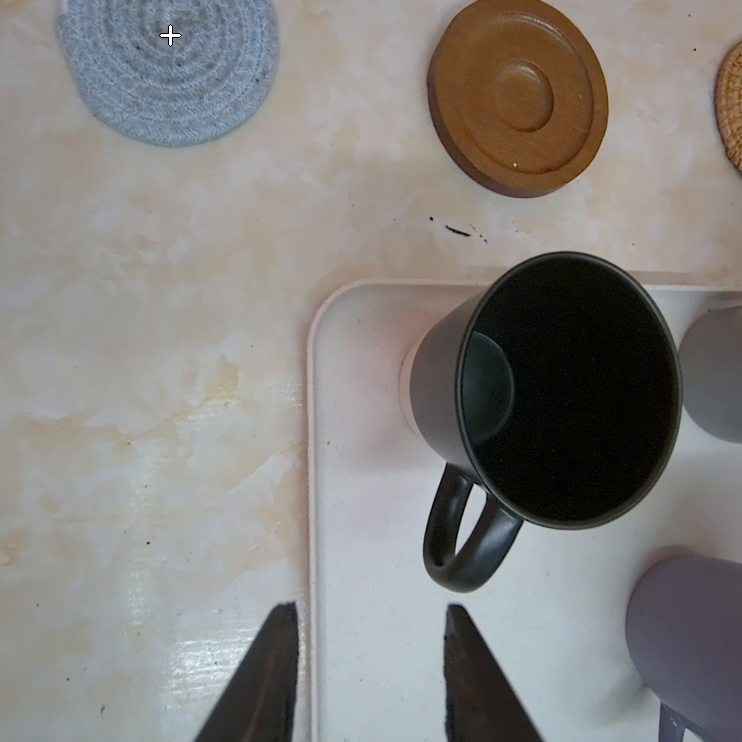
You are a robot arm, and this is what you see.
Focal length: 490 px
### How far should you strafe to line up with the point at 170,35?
97mm left

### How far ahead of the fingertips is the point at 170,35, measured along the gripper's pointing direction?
225mm

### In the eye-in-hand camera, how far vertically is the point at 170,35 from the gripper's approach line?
110mm up

